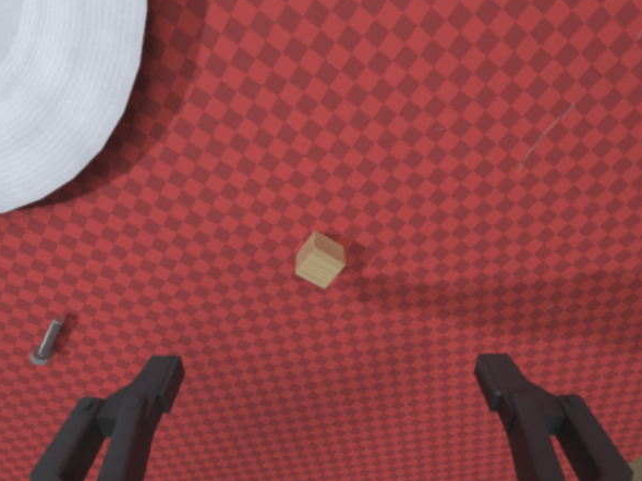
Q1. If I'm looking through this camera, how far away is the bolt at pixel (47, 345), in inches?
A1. 9

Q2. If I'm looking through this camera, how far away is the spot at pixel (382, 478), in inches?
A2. 13

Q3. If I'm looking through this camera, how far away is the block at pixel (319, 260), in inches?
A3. 8

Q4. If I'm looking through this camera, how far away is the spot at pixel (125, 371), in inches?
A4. 10

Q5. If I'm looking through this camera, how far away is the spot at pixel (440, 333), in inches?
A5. 10

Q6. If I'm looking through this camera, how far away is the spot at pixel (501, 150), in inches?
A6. 7

